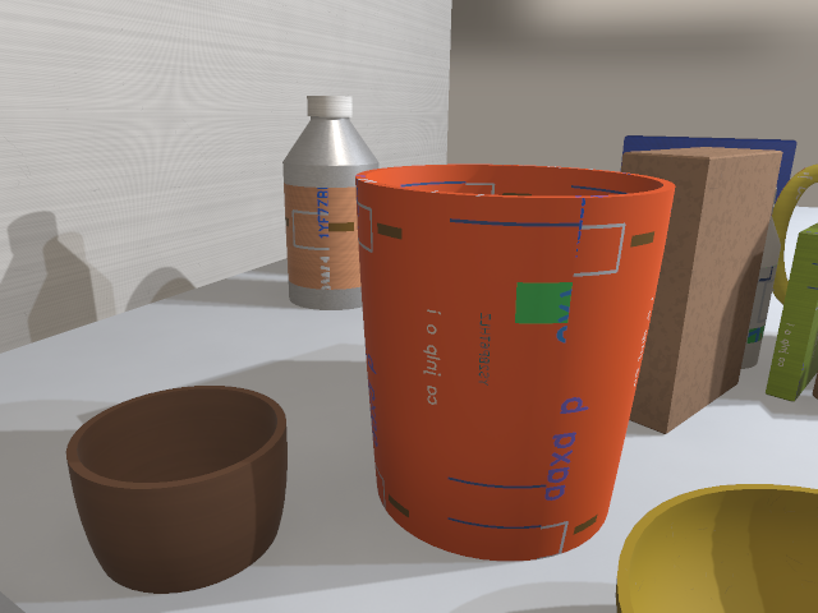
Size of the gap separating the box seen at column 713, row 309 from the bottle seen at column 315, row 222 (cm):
19
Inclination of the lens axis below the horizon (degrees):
18
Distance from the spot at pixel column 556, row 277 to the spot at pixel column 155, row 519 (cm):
12
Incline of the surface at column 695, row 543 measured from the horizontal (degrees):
63
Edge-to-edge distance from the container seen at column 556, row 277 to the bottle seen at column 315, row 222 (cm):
17
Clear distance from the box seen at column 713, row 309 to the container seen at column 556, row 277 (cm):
3
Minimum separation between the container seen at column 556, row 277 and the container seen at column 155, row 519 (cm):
3
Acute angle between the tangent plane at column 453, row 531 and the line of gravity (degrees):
4
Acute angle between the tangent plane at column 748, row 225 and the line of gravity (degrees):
0
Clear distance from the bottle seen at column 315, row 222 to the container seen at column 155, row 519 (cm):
20
